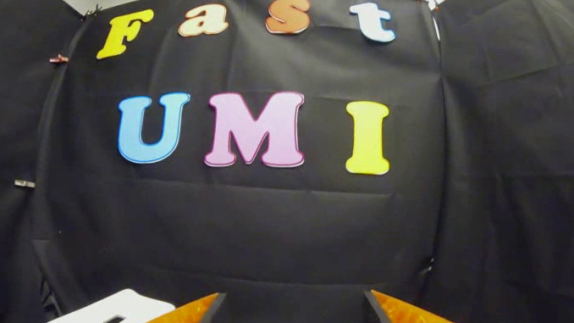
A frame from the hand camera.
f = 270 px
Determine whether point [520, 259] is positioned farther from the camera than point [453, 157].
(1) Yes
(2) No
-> 2
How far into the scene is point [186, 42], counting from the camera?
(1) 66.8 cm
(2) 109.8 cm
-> 2
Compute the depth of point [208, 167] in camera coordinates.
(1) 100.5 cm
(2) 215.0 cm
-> 1
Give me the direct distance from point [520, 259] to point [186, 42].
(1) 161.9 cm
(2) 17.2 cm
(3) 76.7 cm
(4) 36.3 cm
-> 1
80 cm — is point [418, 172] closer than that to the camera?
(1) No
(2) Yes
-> 1
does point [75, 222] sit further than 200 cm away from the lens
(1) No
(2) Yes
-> 1
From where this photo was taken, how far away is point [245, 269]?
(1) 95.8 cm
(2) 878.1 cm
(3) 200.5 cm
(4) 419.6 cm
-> 1
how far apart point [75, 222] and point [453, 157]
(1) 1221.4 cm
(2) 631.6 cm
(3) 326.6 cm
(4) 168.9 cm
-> 4
